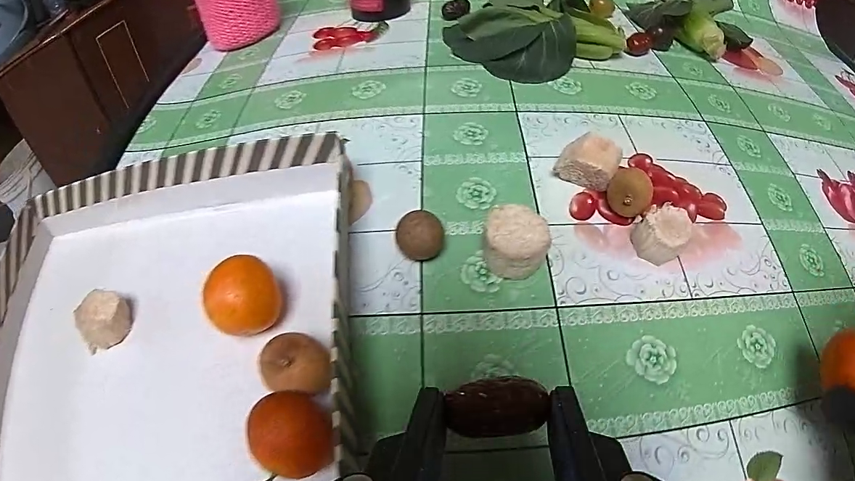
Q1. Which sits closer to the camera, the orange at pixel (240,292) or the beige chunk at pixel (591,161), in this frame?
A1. The orange sits closer.

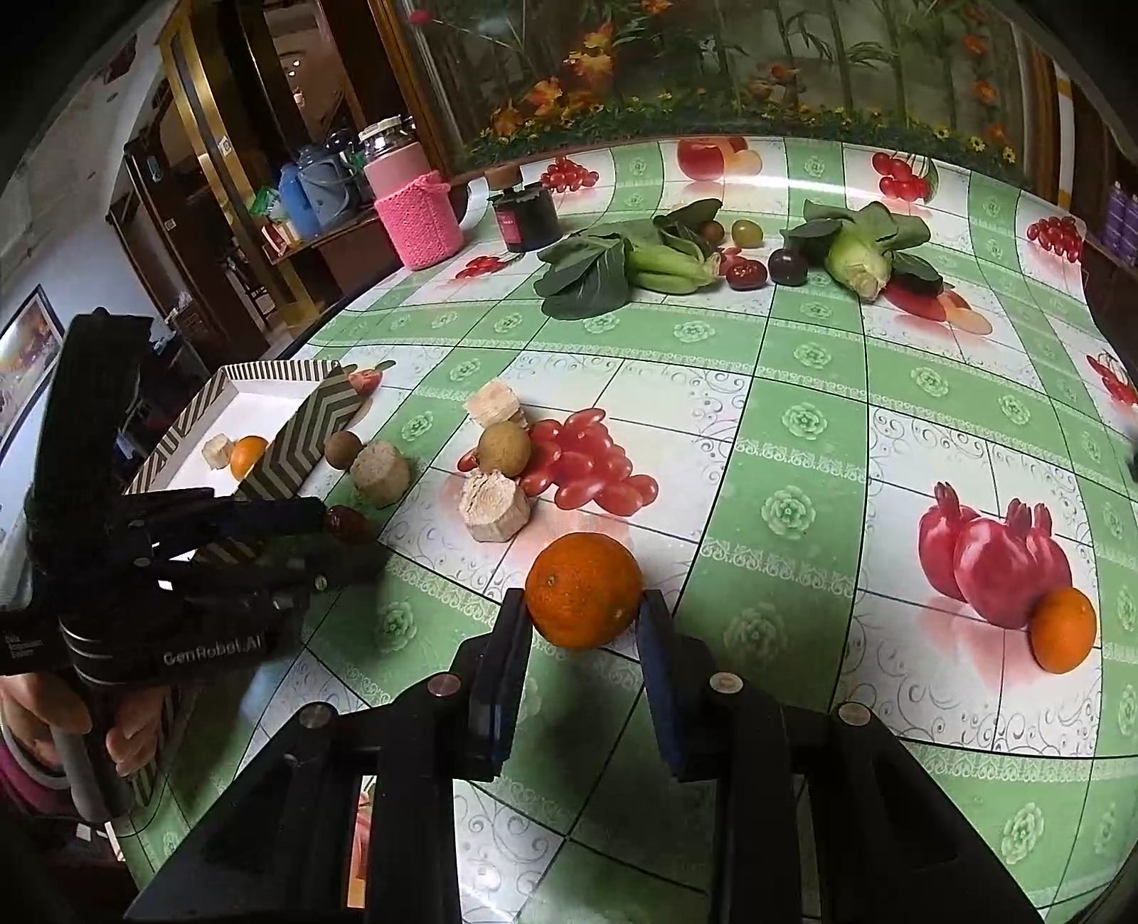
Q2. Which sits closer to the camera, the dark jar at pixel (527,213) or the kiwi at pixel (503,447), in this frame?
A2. The kiwi sits closer.

